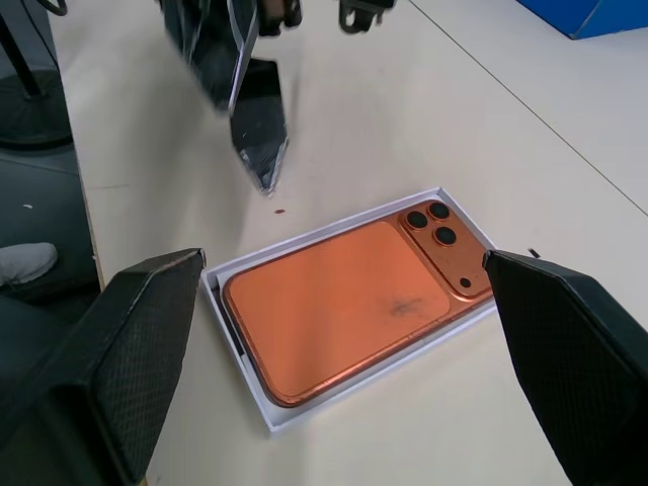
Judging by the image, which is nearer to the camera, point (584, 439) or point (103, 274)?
point (584, 439)

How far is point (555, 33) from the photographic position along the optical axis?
20.19 inches

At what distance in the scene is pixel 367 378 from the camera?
214 millimetres

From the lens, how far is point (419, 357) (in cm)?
22.6

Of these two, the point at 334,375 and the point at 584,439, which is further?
the point at 334,375

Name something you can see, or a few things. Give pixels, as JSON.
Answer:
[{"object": "phone", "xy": [344, 303]}]

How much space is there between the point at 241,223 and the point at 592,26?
0.529 metres

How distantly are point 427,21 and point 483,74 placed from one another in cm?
11.9

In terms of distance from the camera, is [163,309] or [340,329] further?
[340,329]

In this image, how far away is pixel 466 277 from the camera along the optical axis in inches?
9.95

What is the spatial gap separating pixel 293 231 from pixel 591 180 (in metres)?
0.266

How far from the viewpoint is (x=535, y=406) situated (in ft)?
0.260

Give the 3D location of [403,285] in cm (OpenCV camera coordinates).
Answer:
(5.2, 2.7, 24.7)

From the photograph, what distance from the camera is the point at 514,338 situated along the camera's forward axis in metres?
0.087

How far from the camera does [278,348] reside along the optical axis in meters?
0.214

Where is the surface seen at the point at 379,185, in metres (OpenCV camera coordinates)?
(0.046, -0.044, 0.310)

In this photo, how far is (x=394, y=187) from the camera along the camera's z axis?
312 mm
